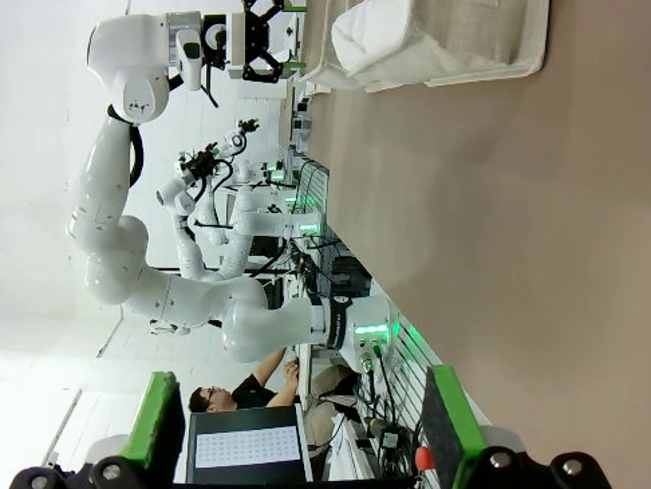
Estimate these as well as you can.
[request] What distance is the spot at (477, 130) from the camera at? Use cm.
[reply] 49.1
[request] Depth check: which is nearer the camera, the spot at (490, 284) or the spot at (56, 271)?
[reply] spot at (490, 284)
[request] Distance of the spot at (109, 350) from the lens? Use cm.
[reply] 431.9
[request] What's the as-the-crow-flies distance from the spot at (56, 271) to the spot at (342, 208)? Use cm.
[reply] 450.4
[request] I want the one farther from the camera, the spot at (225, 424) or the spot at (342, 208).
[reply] spot at (225, 424)
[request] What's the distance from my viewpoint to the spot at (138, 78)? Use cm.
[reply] 67.7
